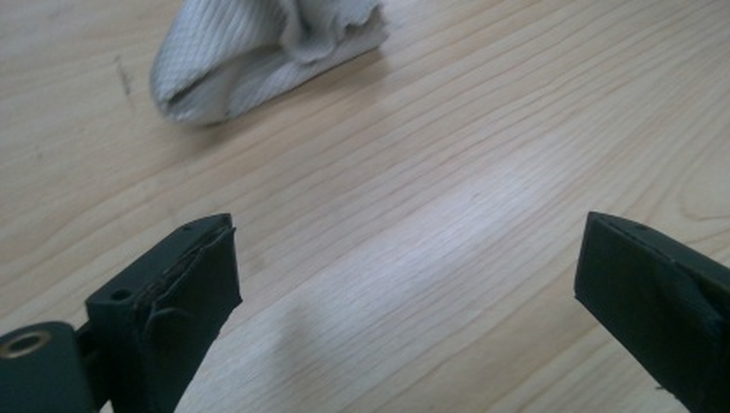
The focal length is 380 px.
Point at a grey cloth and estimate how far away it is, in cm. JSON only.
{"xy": [247, 47], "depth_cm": 14.7}
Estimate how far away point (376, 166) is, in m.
0.153
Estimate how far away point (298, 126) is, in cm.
16.4
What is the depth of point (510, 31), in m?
0.187
